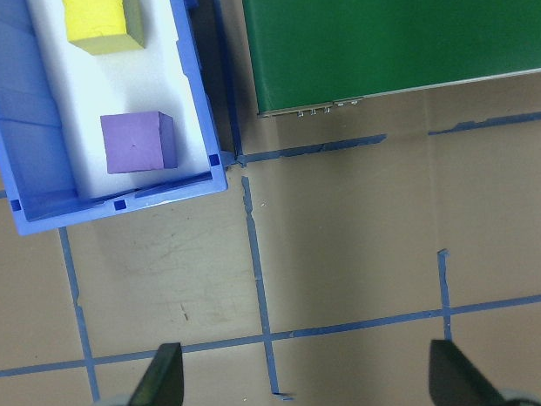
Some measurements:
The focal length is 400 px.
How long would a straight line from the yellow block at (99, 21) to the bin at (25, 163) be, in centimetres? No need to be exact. I'd say 16 centimetres.
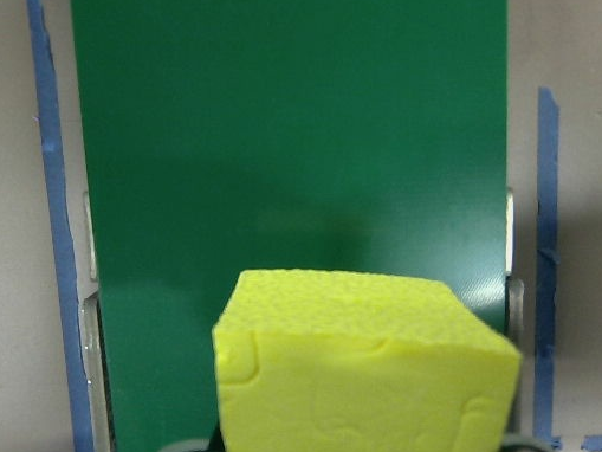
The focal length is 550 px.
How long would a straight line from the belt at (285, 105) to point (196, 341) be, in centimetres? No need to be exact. I'd say 9 centimetres.
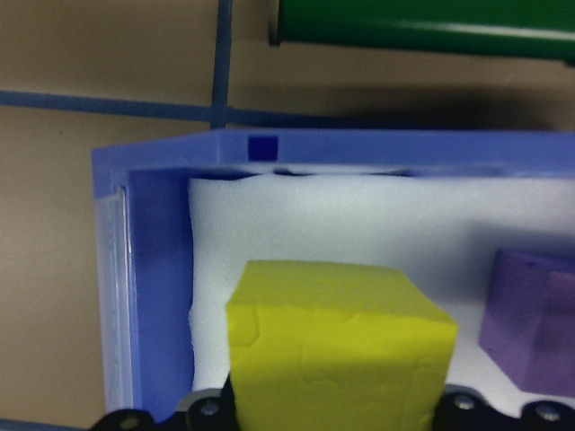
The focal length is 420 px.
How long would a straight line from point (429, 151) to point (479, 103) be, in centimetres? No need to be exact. I'd say 16 centimetres.
